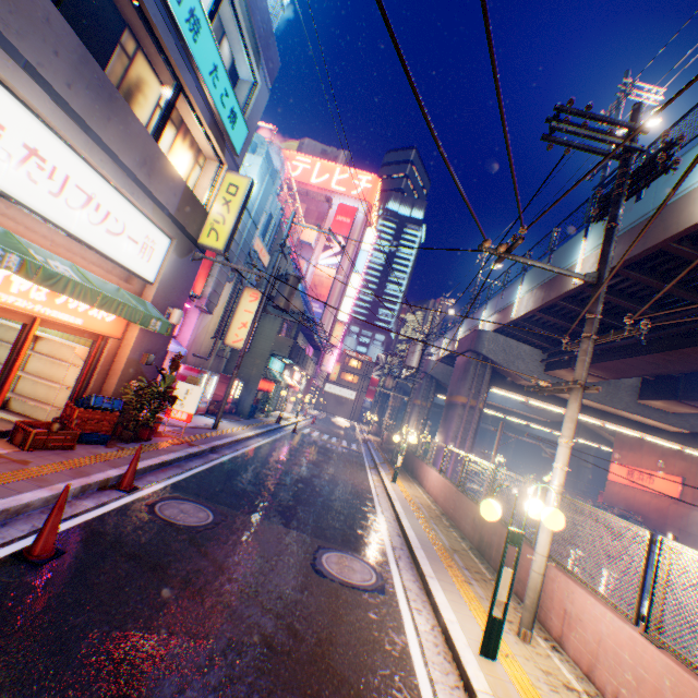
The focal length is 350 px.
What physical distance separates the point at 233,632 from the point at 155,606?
939 mm

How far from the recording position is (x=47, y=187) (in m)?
5.81

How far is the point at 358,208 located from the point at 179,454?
43.0 meters

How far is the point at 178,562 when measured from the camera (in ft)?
16.2

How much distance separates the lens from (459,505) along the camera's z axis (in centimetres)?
1121

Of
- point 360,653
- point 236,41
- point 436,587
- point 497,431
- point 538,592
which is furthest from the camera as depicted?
point 497,431

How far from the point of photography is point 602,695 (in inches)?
180

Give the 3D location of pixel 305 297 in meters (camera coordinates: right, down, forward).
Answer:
(-3.92, -4.71, 31.75)

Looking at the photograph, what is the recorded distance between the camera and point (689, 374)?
56.6ft

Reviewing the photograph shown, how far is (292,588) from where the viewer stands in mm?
5215

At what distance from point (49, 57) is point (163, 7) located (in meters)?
2.94

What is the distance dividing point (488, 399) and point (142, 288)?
31.9m

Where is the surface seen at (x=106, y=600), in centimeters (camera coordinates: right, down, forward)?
(-267, 277, 384)

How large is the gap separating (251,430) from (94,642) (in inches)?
545

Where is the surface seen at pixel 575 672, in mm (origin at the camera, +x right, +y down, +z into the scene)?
(3214, 4593, 4957)

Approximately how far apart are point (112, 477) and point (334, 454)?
13512mm

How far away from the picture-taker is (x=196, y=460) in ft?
32.5

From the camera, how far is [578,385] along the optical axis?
5844 mm

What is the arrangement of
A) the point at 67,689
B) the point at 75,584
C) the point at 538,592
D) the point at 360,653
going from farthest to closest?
the point at 538,592 → the point at 360,653 → the point at 75,584 → the point at 67,689

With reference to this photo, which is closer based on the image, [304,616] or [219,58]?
[304,616]

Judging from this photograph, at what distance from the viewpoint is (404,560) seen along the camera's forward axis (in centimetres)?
760

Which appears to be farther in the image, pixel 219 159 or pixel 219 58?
pixel 219 159

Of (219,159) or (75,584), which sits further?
(219,159)
